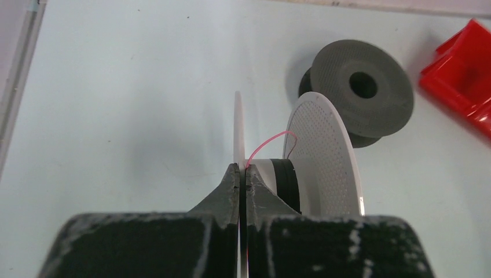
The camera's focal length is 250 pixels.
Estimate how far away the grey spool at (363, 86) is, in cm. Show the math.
Real span: about 19.6 cm
Endpoints: (329, 44), (398, 130)
Apparent span = sqrt((398 - 329)^2 + (130 - 44)^2) = 110 px
Depth = focal length * real span / apparent span = 250 * 19.6 / 110 = 44.5 cm
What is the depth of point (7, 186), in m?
0.362
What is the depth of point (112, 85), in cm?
44.0
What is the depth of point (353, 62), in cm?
45.7
